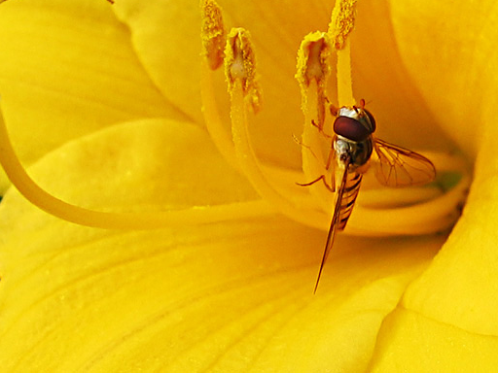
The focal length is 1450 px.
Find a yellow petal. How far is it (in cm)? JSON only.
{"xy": [19, 65], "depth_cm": 11.0}
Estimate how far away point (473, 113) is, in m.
0.10
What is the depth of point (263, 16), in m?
0.10
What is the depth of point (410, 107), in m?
0.11
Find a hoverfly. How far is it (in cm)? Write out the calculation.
Location: (360, 159)
Edge pixels: (315, 289), (373, 117)
Size in the image = sqrt((373 - 315)^2 + (289 - 117)^2) = 182 px
Actual size ≈ 1.1 cm
Distance = focal length * actual size / size in the image = 1450 * 1.1 / 182 = 8.8 cm
